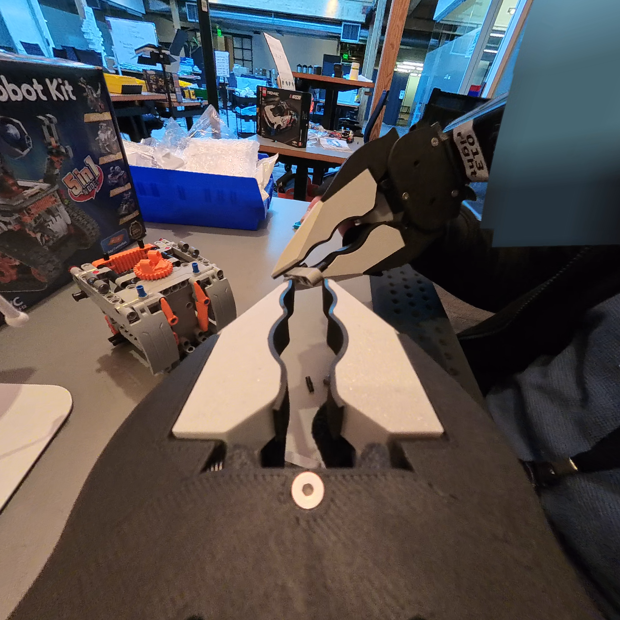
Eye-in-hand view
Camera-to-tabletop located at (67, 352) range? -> Close to 267 millimetres.
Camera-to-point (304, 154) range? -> Close to 1501 millimetres.
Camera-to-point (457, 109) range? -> Close to 1456 millimetres.
